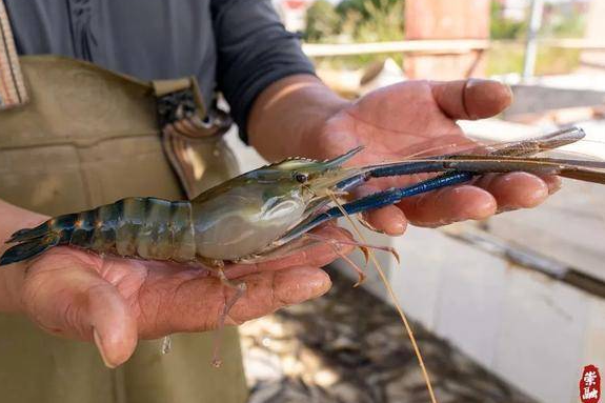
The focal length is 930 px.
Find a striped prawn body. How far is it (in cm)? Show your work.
Pixel: (115, 232)
Edge pixels: (7, 242), (193, 227)
Apparent span = sqrt((193 - 7)^2 + (242 - 227)^2) = 187 px
Actual span ≈ 11.0 cm
Depth = focal length * actual span / apparent span = 930 * 11.0 / 187 = 54.7 cm
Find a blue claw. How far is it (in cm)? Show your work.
Pixel: (378, 201)
Edge pixels: (281, 239), (472, 174)
Apparent span = sqrt((472 - 281)^2 + (239 - 174)^2) = 202 px
Actual span ≈ 11.0 cm
Depth = focal length * actual span / apparent span = 930 * 11.0 / 202 = 50.6 cm
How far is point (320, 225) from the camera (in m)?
0.535
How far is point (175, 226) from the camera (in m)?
0.547
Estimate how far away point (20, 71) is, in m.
0.551
